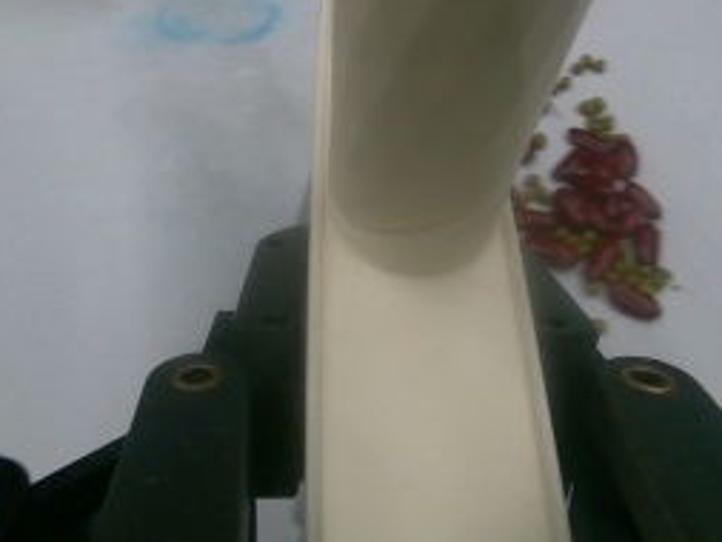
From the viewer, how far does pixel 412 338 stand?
8.1 cm

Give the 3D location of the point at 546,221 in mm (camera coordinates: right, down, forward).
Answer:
(55, -15, 188)

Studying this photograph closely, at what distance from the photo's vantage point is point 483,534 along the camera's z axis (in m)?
0.07

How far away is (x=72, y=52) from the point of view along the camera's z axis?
0.23 metres

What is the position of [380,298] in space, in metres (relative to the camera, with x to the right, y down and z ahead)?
(0.003, 0.004, 0.085)

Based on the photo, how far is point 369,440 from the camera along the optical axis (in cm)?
7.1

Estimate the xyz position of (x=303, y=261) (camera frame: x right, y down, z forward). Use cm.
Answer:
(-0.9, -0.2, 9.6)

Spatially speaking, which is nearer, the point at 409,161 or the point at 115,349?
the point at 409,161

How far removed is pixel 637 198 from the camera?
0.638ft

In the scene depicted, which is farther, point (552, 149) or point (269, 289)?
point (552, 149)

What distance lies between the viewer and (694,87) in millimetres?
226

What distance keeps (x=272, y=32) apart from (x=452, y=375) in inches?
7.79

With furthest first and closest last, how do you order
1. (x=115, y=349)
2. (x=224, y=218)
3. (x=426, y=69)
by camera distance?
1. (x=224, y=218)
2. (x=115, y=349)
3. (x=426, y=69)

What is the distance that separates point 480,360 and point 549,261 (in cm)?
11.0

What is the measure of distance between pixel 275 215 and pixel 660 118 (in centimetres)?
13.7

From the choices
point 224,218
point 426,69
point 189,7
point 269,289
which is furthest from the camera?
point 189,7

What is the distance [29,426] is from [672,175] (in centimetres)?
20.2

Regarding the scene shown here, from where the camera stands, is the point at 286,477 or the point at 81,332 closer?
the point at 286,477

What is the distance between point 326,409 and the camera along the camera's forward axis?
7.4 cm

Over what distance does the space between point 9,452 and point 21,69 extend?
147mm

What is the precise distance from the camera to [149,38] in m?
0.24

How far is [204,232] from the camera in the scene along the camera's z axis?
186 mm

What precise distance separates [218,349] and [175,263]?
10.4 cm
